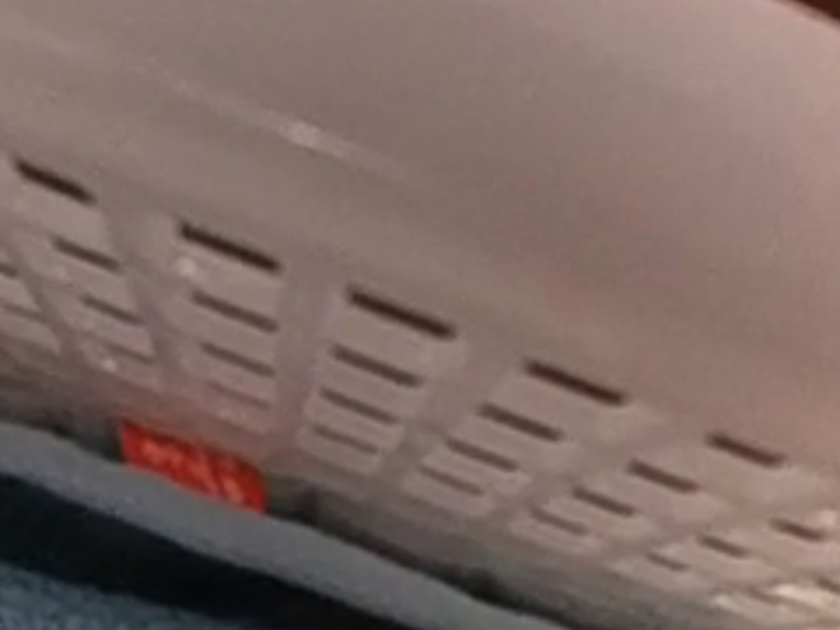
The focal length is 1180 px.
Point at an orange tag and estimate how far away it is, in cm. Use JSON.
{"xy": [215, 474], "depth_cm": 10.3}
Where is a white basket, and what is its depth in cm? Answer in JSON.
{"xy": [145, 89], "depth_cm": 4.9}
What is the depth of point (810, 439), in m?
0.06
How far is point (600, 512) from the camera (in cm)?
8.9
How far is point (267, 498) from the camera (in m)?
0.10
